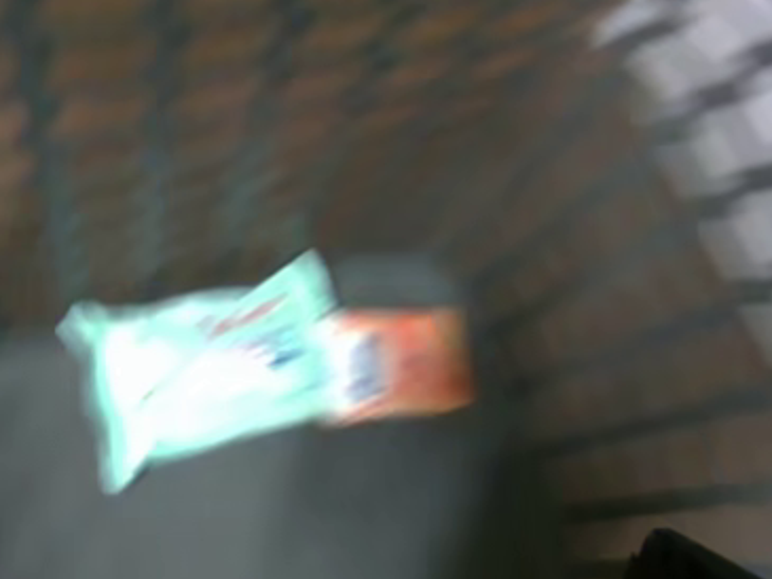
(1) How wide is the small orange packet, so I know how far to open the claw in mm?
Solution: roughly 52mm
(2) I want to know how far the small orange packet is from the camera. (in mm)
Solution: roughly 345mm
